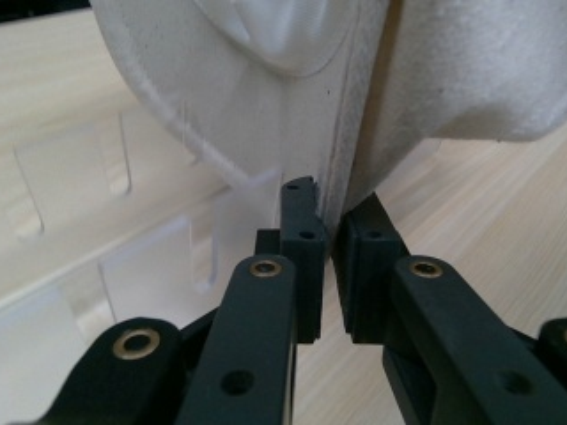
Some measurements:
At what distance from the camera does pixel (245, 303) appear?

Approximately 0.067 meters.

Taking depth into account, what's the distance between pixel (98, 100) and pixel (245, 303)?

I get 0.273 meters.

Quick one: depth of pixel (98, 100)?

That's 0.287 meters.

More than 0.61 meters between the camera and pixel (436, 170)? (Y/N)

N

Tell me which of pixel (348, 395) and pixel (403, 270) sits nearer to the lens.

That's pixel (403, 270).

